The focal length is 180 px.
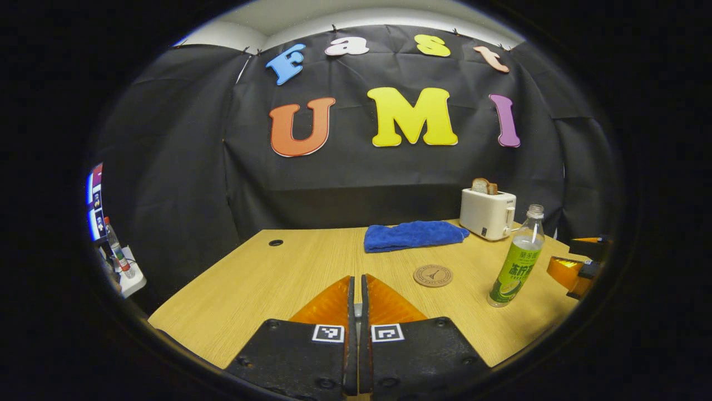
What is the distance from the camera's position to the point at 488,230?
0.429 metres

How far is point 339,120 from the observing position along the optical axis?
25.12 inches

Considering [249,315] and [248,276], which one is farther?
[248,276]

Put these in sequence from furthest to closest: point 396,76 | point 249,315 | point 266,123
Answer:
point 266,123 > point 396,76 > point 249,315

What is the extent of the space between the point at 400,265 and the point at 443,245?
16.8 cm

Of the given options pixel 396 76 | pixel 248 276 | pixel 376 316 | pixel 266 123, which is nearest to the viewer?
pixel 376 316

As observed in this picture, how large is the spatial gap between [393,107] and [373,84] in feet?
0.511

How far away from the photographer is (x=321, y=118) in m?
0.646

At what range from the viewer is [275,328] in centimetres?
6.0

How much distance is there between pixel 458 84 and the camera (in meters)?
0.508

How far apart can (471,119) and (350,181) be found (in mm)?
594

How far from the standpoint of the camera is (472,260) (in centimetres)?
36.1

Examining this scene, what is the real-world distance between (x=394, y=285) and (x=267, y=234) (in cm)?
55.5

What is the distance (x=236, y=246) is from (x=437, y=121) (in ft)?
3.599

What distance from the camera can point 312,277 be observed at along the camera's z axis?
0.370m

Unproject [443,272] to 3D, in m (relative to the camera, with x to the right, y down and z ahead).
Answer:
(0.194, 0.171, 0.337)

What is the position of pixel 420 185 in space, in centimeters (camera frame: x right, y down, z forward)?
(24.0, -8.3, 62.5)

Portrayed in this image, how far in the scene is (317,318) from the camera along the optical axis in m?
0.080

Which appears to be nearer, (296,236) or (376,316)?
(376,316)

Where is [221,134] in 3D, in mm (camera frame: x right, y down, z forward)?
(-664, -395, 625)

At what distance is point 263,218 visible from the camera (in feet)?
2.391

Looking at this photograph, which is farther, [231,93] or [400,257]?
[231,93]

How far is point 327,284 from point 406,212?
43.8 cm
